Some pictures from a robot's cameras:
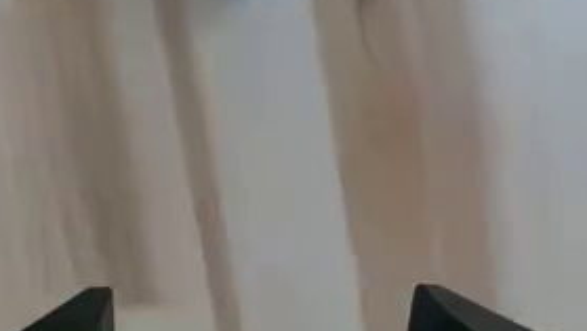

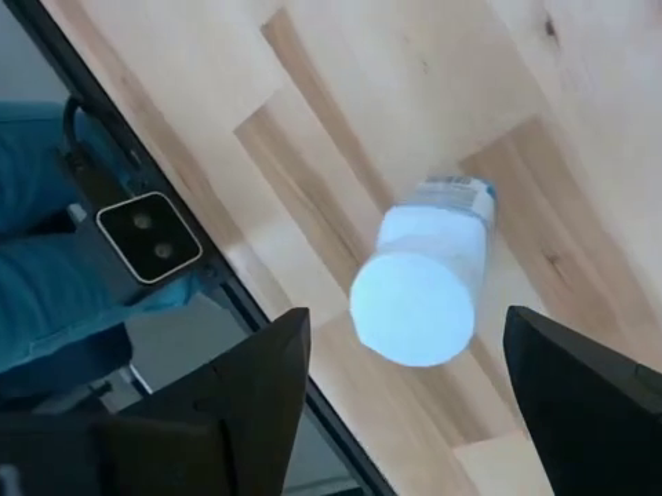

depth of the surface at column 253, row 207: 24.6 centimeters
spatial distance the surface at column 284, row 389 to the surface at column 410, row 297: 5.9 centimeters
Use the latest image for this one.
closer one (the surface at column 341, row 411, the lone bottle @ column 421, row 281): the lone bottle @ column 421, row 281
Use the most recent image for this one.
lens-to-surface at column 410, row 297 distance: 13.1 centimeters
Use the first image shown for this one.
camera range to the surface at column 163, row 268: 20.7 centimeters
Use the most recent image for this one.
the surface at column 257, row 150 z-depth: 23.2 centimeters
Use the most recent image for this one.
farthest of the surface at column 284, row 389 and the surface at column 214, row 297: the surface at column 214, row 297
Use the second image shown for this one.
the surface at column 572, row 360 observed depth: 7.3 centimeters
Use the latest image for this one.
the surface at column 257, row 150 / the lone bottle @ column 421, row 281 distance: 13.5 centimeters
